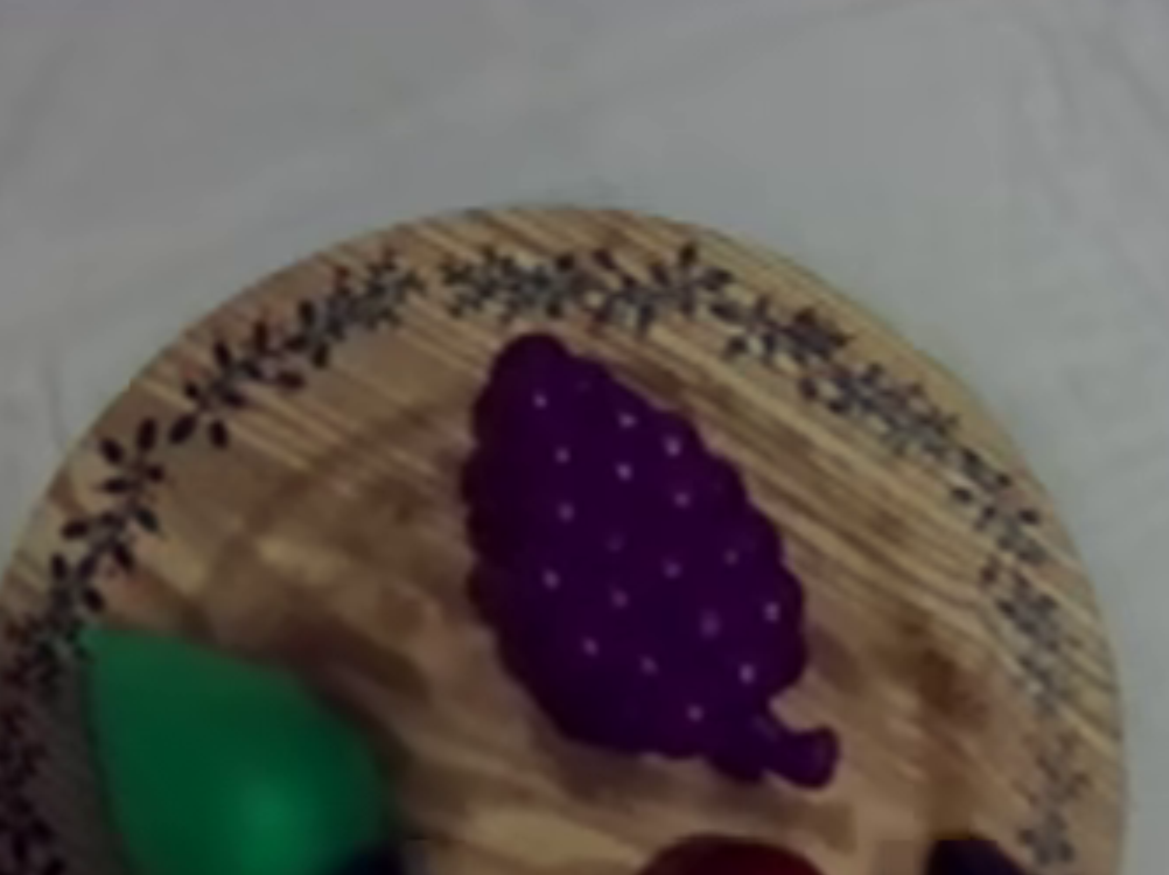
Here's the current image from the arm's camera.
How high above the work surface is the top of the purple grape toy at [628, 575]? ~5.1 cm.
